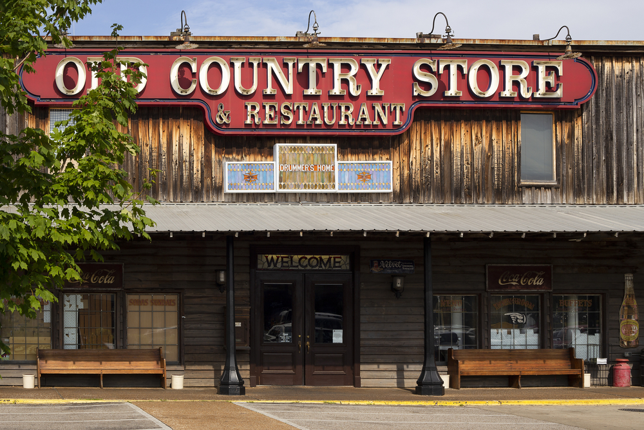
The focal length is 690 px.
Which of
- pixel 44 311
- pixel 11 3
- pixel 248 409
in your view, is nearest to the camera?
pixel 11 3

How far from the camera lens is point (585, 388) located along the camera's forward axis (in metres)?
15.0

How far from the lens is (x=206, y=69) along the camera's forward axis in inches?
609

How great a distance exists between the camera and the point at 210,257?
1491 cm

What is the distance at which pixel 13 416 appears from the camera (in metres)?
10.8

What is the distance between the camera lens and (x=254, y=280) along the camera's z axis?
48.9 ft

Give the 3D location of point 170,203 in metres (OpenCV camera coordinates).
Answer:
(-3.33, -0.25, 15.23)

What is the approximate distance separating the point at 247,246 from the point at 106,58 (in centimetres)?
724

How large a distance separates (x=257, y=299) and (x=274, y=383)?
1821 millimetres

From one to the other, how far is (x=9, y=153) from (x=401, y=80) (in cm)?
1025

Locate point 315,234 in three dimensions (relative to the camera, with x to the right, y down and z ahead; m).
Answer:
(-0.12, 0.39, 13.50)

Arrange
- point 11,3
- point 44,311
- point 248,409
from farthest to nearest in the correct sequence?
point 44,311
point 248,409
point 11,3

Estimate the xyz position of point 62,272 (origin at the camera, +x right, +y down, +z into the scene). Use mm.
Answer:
(-2690, 593, 7188)

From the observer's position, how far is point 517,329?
15.6 meters

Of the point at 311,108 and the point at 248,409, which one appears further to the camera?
the point at 311,108

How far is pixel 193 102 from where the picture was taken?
50.3 feet

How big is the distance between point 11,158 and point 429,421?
7.26 meters

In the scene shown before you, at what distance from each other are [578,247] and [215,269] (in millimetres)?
8129

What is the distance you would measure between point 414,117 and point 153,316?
733 cm

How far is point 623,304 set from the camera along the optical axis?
15.6m

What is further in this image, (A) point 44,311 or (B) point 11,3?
(A) point 44,311

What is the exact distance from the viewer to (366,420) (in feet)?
35.8
